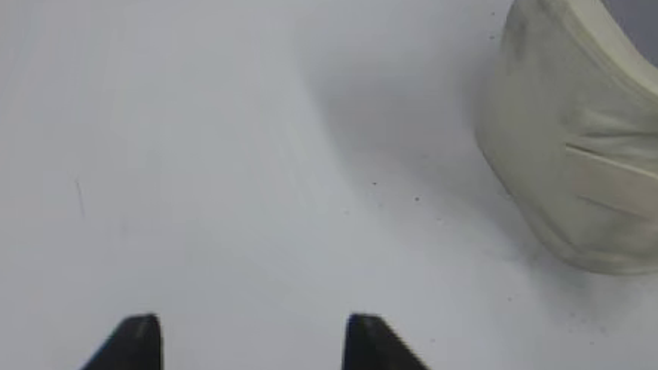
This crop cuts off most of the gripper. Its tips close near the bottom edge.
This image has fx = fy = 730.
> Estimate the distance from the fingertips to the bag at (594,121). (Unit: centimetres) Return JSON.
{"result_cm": 29.2}
